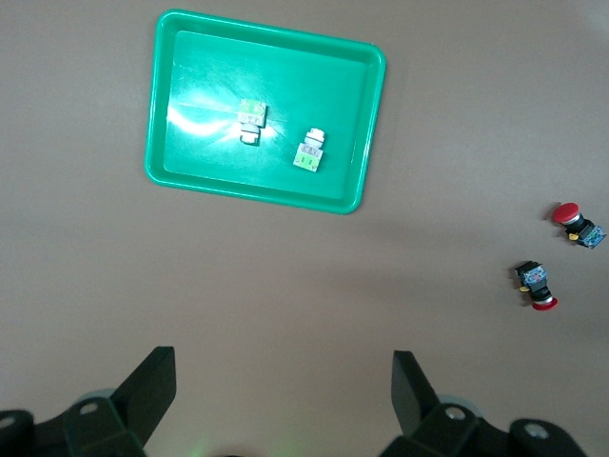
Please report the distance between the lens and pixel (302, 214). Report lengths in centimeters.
60.2 cm
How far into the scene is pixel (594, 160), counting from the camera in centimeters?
59.6 cm
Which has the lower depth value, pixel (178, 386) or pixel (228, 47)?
pixel (228, 47)
